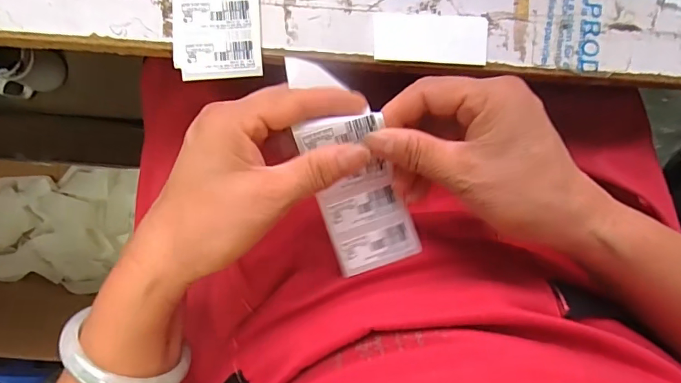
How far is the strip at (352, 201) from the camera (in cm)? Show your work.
Edge pixels: (308, 60), (378, 268)
Physical span: about 13.6 cm
Span in pixels = sqrt((378 - 308)^2 + (268 - 60)^2) = 219 px
Focal length: about 440 px
Distance from the camera = focal length * physical span / span in pixels = 440 * 13.6 / 219 = 27.3 cm
